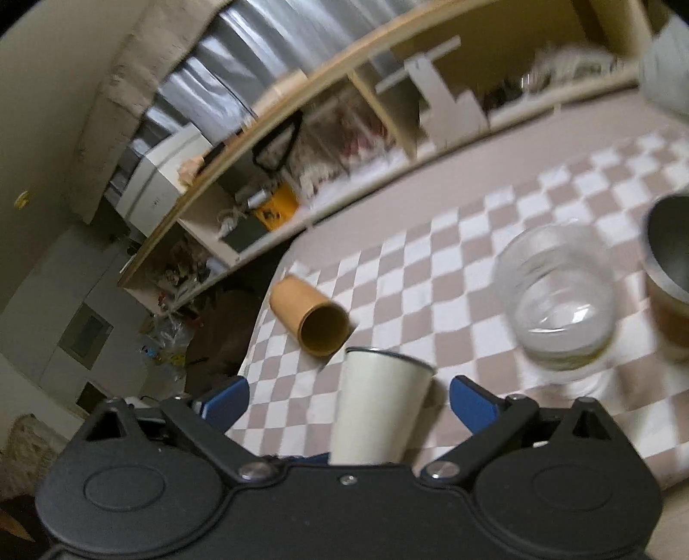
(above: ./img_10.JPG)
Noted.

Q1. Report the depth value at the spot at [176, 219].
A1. Estimated at 891 mm.

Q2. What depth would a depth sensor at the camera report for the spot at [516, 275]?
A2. It's about 165 mm away.

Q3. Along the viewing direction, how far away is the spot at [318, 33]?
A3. Looks like 691 mm.

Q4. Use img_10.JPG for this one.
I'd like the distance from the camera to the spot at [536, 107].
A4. Looks like 504 mm.

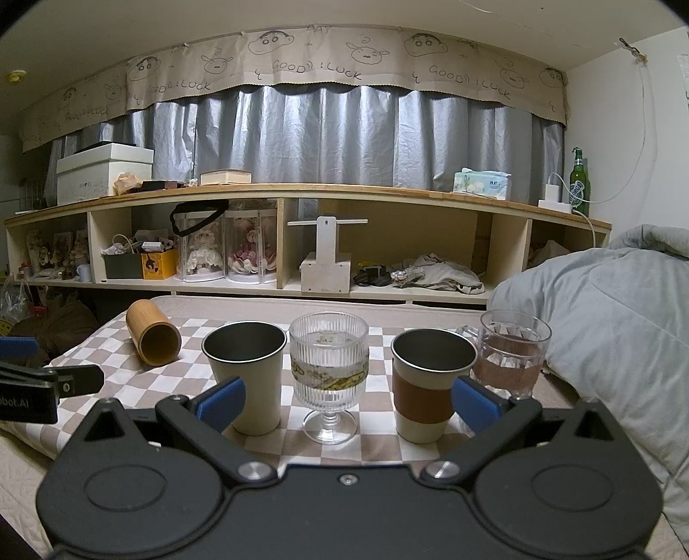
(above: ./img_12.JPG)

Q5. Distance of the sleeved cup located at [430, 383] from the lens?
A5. Approximately 269 mm.

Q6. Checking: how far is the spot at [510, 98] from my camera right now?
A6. About 939 mm from the camera.

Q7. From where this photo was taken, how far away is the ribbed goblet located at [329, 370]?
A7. Somewhere near 269 mm.

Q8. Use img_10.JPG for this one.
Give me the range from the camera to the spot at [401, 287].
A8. About 395 mm from the camera.

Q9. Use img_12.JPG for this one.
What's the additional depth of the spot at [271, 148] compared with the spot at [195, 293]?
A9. 142 mm farther.

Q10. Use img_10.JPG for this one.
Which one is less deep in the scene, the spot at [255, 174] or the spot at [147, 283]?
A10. It's the spot at [255, 174].

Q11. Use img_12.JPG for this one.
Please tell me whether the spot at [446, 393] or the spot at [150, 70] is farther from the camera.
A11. the spot at [150, 70]

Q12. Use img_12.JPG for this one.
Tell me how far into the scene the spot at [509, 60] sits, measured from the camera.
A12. The spot at [509, 60] sits about 880 mm away.

